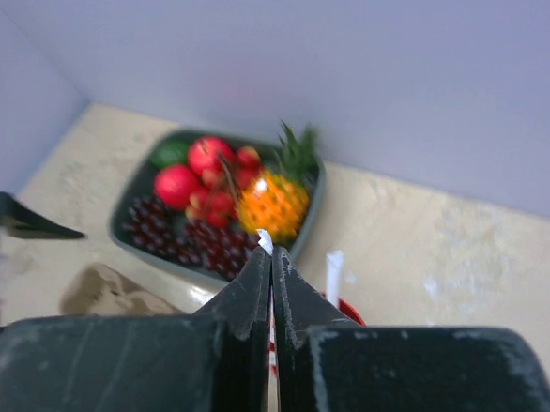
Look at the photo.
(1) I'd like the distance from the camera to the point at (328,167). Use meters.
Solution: Roughly 0.648 m
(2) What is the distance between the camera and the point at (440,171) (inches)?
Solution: Roughly 20.9 in
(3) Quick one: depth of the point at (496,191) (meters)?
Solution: Roughly 0.513 m
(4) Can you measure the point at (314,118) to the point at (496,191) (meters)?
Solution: Roughly 0.279 m
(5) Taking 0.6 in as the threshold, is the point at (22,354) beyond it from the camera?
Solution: Yes
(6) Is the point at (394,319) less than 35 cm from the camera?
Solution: No
